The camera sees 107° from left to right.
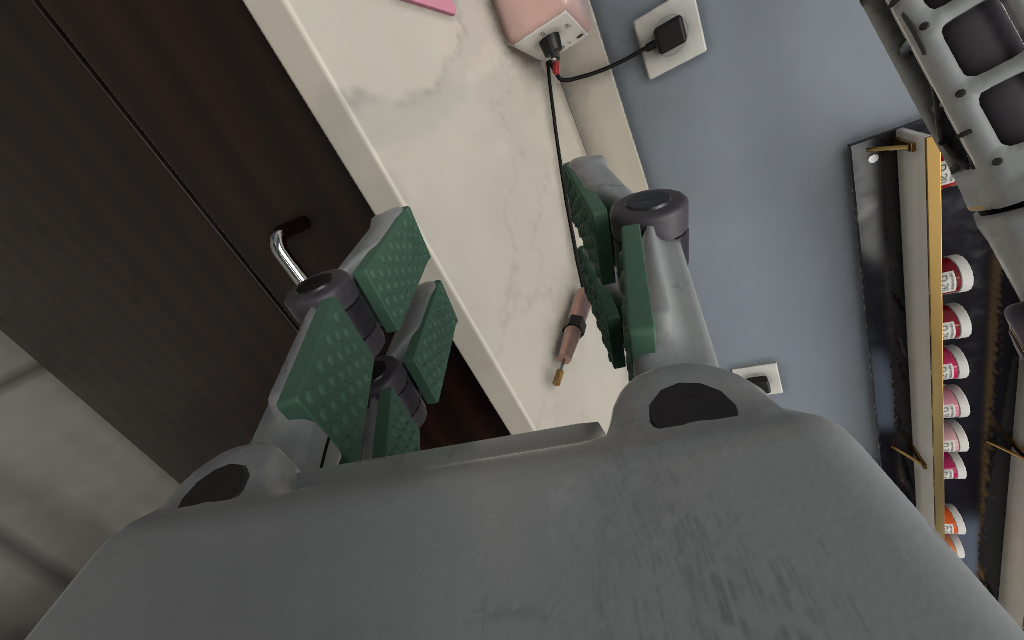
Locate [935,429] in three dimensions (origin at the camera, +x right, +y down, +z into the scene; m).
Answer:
(0.752, 0.194, 0.683)

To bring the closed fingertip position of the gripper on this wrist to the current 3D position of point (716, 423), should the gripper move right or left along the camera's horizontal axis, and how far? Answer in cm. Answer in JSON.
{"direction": "right", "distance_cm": 2.2}

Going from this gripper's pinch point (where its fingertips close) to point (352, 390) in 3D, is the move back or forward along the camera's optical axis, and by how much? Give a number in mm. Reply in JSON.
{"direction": "back", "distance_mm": 49}

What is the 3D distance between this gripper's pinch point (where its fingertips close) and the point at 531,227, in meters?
0.271

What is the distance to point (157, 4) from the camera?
0.227m

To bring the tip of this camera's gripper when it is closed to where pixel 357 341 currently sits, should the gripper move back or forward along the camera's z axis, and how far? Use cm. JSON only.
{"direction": "back", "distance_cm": 3.9}

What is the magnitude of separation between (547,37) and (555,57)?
0.022 m

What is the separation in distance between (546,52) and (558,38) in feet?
0.063

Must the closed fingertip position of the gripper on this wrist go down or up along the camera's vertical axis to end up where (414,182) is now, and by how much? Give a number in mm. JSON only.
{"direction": "up", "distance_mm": 70}

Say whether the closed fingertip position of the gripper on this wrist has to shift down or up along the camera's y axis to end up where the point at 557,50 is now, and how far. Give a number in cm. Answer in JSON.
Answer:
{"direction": "up", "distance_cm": 30.7}

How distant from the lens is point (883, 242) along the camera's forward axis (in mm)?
625

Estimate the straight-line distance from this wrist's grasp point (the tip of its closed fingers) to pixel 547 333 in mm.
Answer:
237

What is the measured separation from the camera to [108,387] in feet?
1.845

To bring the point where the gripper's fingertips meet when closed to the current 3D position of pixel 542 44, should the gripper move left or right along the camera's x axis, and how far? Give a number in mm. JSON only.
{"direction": "right", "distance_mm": 39}

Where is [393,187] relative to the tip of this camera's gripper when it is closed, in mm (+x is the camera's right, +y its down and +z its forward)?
(-66, -62, 96)

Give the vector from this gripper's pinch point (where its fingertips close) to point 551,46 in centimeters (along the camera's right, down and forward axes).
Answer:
(4.9, -30.6, 32.4)

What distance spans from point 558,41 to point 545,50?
0.057 ft

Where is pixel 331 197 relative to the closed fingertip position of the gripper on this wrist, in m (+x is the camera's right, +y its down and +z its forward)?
(-0.121, -0.068, 0.135)

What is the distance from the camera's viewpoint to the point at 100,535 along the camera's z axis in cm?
66.5

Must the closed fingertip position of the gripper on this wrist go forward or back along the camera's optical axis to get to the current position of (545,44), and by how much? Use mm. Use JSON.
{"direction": "forward", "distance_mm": 326}
